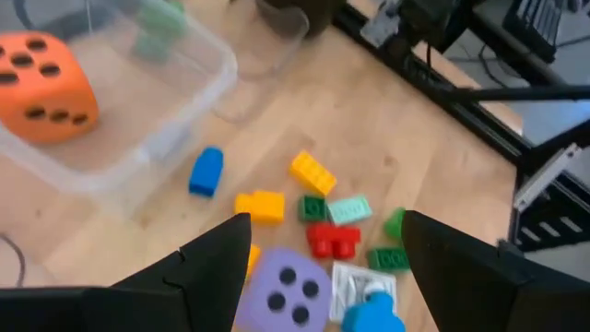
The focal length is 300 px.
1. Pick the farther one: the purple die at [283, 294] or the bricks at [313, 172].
bricks
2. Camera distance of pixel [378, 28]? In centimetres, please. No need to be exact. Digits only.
63
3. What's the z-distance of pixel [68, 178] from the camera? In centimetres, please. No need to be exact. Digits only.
19
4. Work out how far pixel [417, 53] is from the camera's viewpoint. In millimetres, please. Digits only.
658
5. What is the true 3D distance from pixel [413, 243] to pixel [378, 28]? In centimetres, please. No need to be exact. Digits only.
63
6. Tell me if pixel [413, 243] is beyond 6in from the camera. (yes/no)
no
